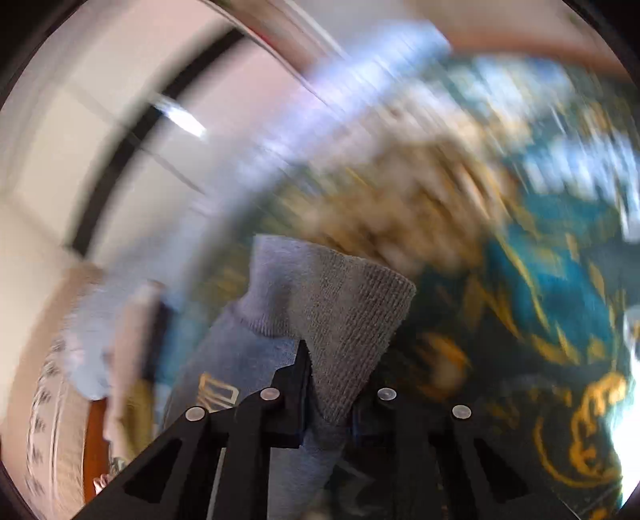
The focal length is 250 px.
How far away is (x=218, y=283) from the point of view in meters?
0.381

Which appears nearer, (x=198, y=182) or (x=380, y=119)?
(x=380, y=119)

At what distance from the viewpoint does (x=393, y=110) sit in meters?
0.288

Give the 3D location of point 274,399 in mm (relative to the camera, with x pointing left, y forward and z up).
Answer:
(16, 73, -39)

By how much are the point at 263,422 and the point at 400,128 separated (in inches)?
12.57

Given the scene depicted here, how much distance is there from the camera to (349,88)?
1.299 ft

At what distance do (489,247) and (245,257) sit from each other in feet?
1.030

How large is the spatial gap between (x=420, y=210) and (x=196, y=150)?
1652 mm

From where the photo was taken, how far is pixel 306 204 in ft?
0.984

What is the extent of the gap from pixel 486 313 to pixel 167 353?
0.541m

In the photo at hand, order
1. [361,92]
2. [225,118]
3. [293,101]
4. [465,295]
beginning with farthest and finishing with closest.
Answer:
[225,118], [293,101], [361,92], [465,295]

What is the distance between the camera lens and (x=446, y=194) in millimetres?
163

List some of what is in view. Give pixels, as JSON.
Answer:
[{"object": "grey sweatshirt", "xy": [344, 304]}]

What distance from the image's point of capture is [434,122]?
0.708ft

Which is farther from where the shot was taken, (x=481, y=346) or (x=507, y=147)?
(x=507, y=147)

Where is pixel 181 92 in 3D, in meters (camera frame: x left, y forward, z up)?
(0.895, 1.005, 1.183)

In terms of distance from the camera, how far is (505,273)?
0.109 metres

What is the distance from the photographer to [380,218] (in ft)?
0.652
